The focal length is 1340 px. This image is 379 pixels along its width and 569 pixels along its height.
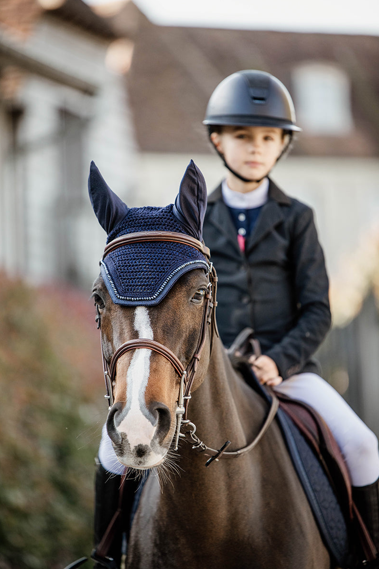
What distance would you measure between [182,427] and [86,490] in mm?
8331

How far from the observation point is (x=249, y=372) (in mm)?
6555

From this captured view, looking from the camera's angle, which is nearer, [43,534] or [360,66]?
[43,534]

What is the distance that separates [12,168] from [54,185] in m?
3.85

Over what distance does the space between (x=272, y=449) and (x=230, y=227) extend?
5.17 ft

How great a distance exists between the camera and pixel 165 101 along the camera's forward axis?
44.3 metres

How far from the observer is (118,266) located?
4812 millimetres

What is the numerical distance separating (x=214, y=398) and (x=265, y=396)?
1.04 metres

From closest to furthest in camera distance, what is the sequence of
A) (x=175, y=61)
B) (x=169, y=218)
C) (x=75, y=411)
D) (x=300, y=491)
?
1. (x=169, y=218)
2. (x=300, y=491)
3. (x=75, y=411)
4. (x=175, y=61)

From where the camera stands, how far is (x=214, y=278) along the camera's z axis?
5324 millimetres

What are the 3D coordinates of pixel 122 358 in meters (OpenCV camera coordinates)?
(-0.23, 0.25, 4.52)

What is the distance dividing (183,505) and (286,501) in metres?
0.61

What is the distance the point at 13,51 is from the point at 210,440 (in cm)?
1337

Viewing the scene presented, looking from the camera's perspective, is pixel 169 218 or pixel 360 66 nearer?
pixel 169 218

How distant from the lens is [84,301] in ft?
74.5

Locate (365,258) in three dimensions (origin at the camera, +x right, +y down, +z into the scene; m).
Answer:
(2.78, -0.41, 21.08)

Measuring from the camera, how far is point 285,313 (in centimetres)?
734

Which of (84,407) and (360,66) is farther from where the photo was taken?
(360,66)

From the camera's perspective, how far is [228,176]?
25.7 ft

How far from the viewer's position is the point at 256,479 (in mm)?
5785

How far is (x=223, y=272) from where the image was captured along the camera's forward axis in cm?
734

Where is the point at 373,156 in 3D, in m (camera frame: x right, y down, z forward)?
(6.59, -4.60, 48.06)

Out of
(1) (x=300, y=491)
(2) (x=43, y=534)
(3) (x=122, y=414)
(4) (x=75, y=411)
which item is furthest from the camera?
(4) (x=75, y=411)
